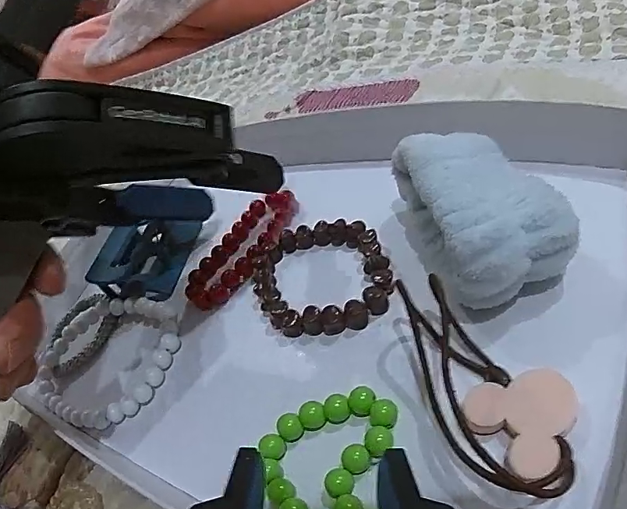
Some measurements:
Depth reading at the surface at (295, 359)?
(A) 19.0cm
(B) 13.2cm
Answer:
(A) 19.0cm
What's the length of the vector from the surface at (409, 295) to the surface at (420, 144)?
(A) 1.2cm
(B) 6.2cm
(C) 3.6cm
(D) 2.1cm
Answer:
(B) 6.2cm
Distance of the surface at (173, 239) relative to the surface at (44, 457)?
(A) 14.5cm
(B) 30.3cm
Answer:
(A) 14.5cm
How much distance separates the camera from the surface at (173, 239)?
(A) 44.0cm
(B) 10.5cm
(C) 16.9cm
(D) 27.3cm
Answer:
(D) 27.3cm
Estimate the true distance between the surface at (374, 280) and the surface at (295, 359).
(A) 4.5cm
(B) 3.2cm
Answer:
(A) 4.5cm
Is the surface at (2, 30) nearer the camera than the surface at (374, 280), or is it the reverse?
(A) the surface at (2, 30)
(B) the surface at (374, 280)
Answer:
(A) the surface at (2, 30)
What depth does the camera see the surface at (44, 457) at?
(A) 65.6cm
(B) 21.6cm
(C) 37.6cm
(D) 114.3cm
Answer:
(B) 21.6cm
